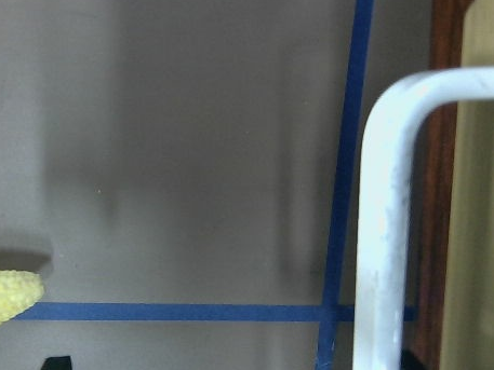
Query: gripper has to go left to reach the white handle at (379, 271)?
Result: no
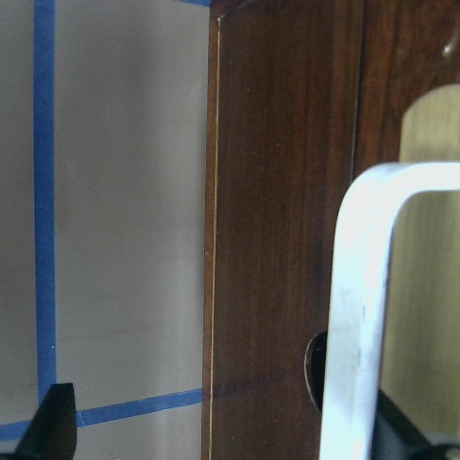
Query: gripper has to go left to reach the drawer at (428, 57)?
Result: no
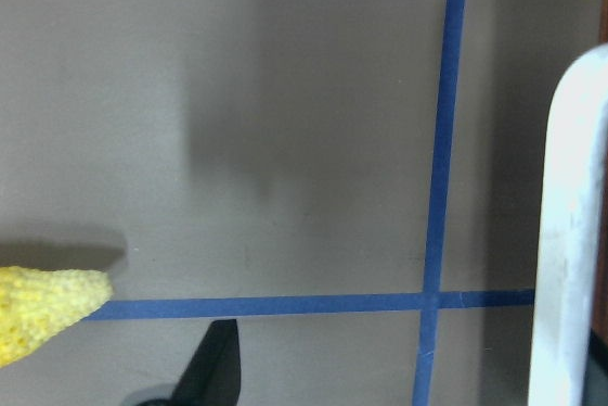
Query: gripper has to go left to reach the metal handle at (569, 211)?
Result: no
